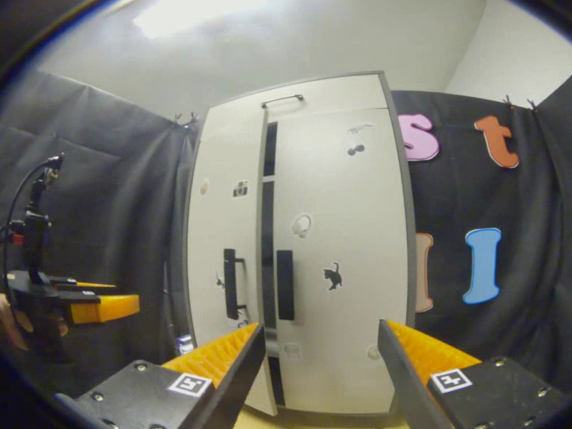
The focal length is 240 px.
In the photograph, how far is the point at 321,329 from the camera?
1.283ft

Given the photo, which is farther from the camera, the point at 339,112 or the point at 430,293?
the point at 430,293

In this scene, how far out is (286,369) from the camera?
0.40 meters

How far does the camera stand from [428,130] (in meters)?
0.71

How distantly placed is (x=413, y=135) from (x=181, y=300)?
4.172ft

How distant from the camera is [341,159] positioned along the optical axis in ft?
1.47

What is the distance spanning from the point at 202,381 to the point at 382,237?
15.32 inches

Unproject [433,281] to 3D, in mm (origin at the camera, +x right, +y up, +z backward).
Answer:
(506, -261, -646)

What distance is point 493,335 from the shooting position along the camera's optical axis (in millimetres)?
496

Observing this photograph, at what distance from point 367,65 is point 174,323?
95.47 inches

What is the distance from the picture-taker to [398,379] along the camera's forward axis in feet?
0.26

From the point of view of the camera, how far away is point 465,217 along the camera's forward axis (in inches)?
24.66

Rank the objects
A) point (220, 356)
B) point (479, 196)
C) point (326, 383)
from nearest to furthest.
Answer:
point (220, 356) → point (326, 383) → point (479, 196)

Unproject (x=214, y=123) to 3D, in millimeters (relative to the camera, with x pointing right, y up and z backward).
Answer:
(-216, 304, -605)

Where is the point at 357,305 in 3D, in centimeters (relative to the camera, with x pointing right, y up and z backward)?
(12.9, -19.2, -37.9)

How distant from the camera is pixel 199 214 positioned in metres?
0.52

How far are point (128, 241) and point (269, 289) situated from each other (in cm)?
74.8

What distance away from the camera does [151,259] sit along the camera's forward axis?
890 millimetres

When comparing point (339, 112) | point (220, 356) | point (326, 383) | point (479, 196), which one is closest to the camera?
point (220, 356)

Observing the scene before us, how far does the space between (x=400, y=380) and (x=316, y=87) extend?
657 millimetres

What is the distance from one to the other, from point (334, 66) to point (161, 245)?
1910 millimetres

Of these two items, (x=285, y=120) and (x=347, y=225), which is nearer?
(x=347, y=225)

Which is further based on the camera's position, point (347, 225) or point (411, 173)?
point (411, 173)
